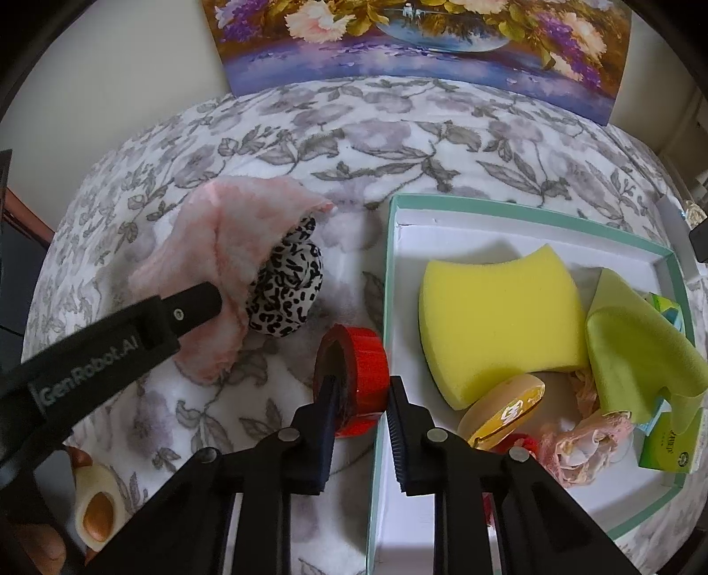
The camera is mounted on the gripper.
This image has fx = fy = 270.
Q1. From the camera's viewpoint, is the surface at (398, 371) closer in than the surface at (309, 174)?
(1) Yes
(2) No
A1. (1) Yes

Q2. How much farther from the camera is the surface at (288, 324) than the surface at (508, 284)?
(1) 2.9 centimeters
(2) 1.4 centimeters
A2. (1) 2.9 centimeters

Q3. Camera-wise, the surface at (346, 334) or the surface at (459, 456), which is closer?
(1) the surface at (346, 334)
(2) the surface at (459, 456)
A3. (2) the surface at (459, 456)

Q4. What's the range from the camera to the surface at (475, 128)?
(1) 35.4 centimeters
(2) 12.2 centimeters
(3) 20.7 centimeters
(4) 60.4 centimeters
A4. (3) 20.7 centimeters

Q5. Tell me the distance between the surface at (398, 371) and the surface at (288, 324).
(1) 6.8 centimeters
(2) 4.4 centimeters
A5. (1) 6.8 centimeters

